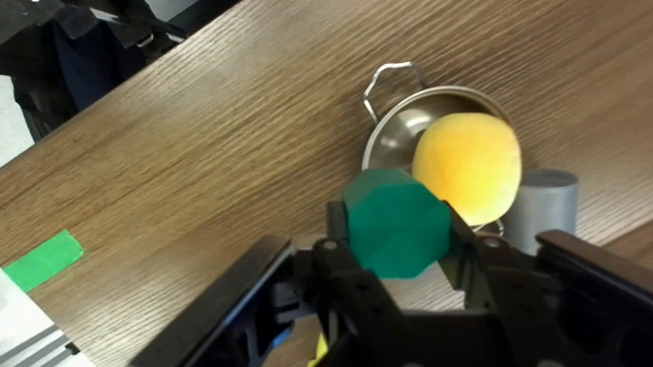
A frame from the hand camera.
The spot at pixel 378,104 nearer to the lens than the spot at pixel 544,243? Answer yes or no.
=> No.
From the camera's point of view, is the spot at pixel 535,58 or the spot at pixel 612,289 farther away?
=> The spot at pixel 535,58.
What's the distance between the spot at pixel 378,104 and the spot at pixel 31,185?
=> Approx. 25.1 cm.
